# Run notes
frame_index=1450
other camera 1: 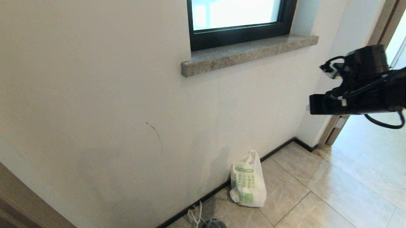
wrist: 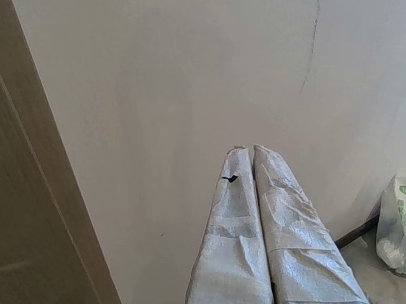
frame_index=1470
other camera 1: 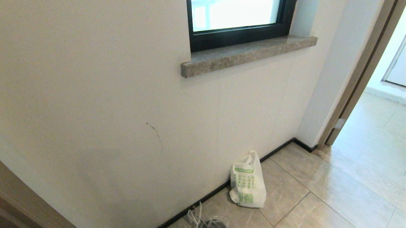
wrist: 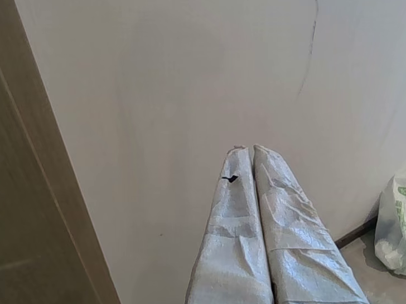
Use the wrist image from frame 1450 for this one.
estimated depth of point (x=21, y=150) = 197 millimeters
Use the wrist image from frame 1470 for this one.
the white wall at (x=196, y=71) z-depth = 437 millimeters
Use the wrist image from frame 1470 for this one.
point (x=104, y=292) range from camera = 312 millimeters
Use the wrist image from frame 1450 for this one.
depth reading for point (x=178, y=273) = 672 millimeters
